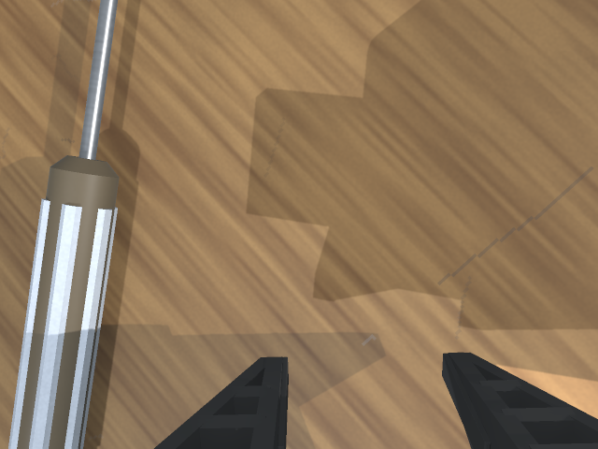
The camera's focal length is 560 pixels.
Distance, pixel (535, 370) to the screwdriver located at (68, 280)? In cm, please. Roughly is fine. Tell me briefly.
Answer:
Roughly 10 cm.
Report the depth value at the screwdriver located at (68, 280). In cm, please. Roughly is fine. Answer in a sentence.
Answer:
It's 12 cm away.
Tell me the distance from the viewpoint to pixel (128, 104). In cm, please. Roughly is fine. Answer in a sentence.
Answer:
I'd say 13 cm.
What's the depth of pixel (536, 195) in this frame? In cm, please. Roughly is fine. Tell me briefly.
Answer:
Roughly 11 cm from the viewpoint.
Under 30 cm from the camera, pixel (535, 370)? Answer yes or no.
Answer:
Yes
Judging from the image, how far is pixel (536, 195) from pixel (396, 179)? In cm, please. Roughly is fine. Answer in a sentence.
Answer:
I get 3 cm.
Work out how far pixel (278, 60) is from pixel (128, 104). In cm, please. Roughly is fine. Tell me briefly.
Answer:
Approximately 4 cm.
